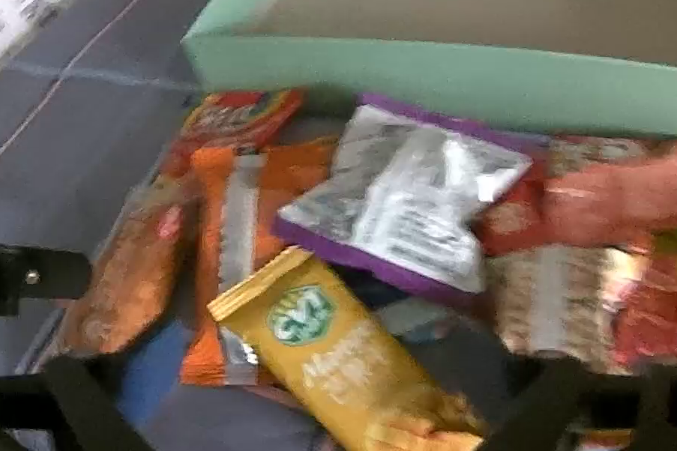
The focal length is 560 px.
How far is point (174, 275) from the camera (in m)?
0.269
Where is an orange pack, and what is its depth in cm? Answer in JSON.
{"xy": [228, 237], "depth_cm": 25.5}
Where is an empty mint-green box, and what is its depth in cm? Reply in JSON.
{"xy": [479, 70], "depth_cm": 27.5}
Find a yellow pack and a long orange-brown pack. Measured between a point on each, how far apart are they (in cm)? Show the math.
Yellow pack: pixel (335, 348), depth ≈ 21.9 cm
Long orange-brown pack: pixel (134, 273), depth ≈ 25.8 cm
Difference in the image plane ≈ 9.8 cm
Depth difference = 25.8 − 21.9 = 3.9 cm
Straight-line distance = √(difference in the image plane² + depth difference²) = √(9.8² + 3.9²) = 10.5 cm
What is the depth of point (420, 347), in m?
0.237
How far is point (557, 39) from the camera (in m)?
0.337
